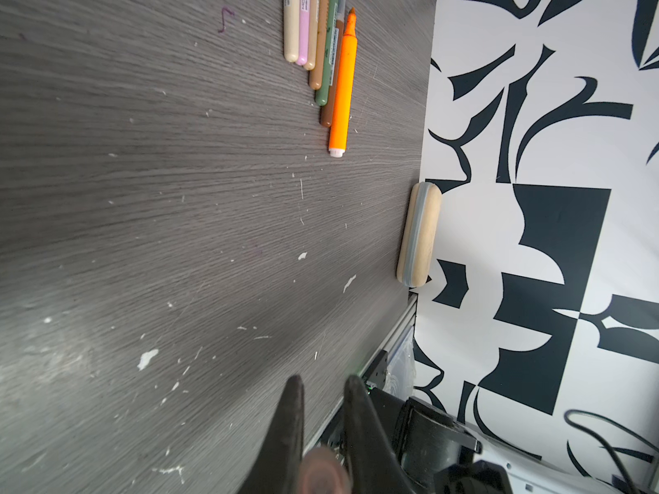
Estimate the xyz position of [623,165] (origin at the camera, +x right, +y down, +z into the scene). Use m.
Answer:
(0.466, -0.122, 0.446)

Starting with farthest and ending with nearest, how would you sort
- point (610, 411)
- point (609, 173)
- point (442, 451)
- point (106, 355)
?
point (610, 411) → point (609, 173) → point (442, 451) → point (106, 355)

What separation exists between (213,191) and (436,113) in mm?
544

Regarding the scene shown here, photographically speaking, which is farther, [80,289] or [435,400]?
[435,400]

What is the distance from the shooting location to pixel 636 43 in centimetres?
40.8

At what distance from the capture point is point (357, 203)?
333mm

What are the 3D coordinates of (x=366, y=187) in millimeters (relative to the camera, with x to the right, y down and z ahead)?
(47, -71, 348)

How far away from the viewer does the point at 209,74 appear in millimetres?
149

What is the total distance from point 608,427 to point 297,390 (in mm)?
747

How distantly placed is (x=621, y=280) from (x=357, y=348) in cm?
46.3

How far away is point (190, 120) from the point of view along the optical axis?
0.145 metres

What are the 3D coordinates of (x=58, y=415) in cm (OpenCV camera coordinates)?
(-11.8, 6.9, 12.0)

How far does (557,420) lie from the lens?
1.910ft

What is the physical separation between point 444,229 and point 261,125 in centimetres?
51.7

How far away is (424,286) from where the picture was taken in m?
0.663

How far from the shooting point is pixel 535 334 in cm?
56.6

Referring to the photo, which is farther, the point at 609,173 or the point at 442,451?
the point at 609,173

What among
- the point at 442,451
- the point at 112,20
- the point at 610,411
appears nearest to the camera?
the point at 112,20

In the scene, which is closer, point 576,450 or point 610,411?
point 610,411

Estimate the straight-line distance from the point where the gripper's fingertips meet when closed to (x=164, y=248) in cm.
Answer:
10.9

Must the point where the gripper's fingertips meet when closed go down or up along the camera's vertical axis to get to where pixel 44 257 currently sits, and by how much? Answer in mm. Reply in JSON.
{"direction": "up", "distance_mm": 43}

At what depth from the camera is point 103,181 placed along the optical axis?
0.118 m

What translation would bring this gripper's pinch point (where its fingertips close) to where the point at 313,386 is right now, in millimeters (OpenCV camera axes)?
(-14, 97, 215)

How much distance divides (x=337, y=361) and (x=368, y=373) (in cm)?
11.1

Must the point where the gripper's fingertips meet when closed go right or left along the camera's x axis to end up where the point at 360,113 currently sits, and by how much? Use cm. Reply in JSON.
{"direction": "right", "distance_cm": 3.8}

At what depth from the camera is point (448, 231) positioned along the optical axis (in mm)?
606

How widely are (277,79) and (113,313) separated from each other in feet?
0.554
